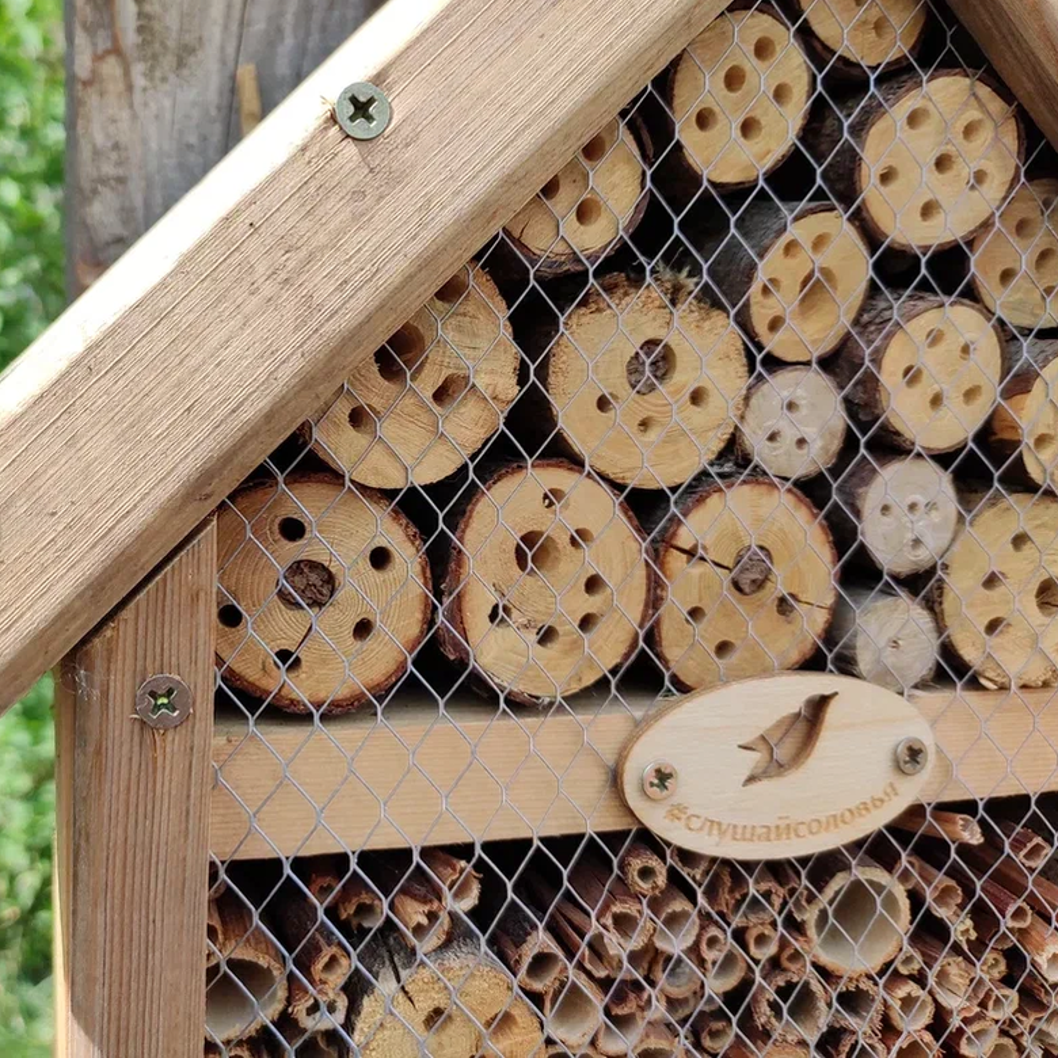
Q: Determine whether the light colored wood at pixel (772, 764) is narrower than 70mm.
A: yes
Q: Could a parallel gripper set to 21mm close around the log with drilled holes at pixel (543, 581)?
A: no
